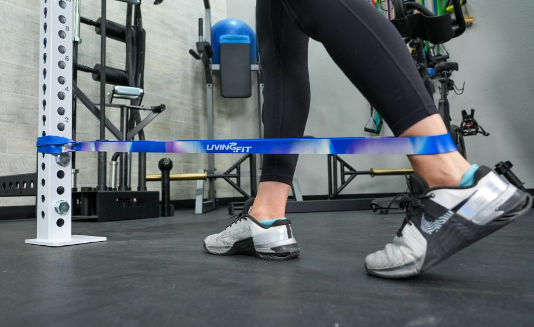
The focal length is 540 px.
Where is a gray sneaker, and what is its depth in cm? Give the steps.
Pixel: (253, 238)
Edges: (207, 237), (295, 240)
Size in the image = √((295 − 207)² + (240 − 237)²) = 88 px
Actual size ≈ 23.1 cm
Depth = focal length × actual size / size in the image = 540 × 23.1 / 88 = 141.8 cm
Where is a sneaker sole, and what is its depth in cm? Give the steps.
Pixel: (251, 251)
Edges: (204, 247), (299, 252)
Size in the image = √((299 − 204)² + (252 − 247)²) = 95 px
Actual size ≈ 24.9 cm
Depth = focal length × actual size / size in the image = 540 × 24.9 / 95 = 141.5 cm
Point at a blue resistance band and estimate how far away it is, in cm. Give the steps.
Pixel: (255, 145)
Edges: (37, 145), (455, 145)
Size in the image = 455 − 37 = 418 px
Actual size ≈ 97.6 cm
Depth = focal length × actual size / size in the image = 540 × 97.6 / 418 = 126.1 cm
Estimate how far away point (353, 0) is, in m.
1.11
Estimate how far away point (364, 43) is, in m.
1.09
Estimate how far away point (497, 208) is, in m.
1.04
